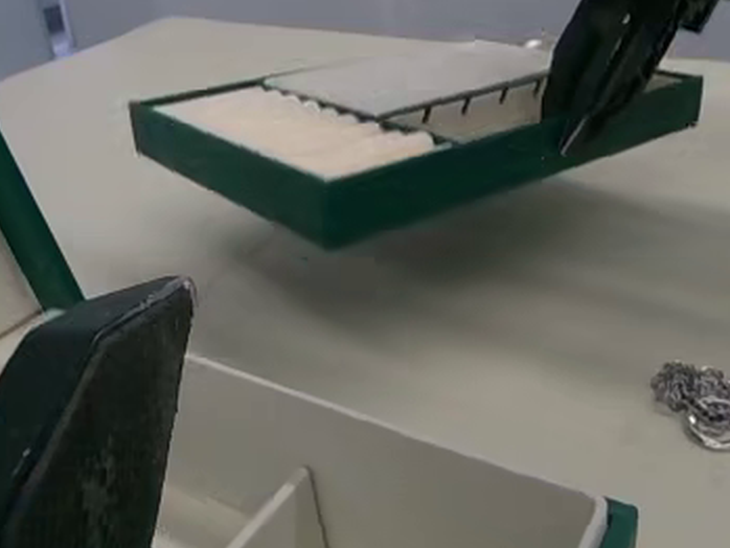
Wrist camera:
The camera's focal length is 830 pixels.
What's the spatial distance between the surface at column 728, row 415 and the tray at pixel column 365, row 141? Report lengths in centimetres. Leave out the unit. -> 16
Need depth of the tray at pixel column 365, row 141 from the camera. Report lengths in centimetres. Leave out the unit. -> 30
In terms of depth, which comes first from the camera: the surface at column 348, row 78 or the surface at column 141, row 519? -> surface at column 141, row 519
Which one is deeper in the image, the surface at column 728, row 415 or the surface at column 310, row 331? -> surface at column 310, row 331
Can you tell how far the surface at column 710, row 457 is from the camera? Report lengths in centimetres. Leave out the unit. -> 26
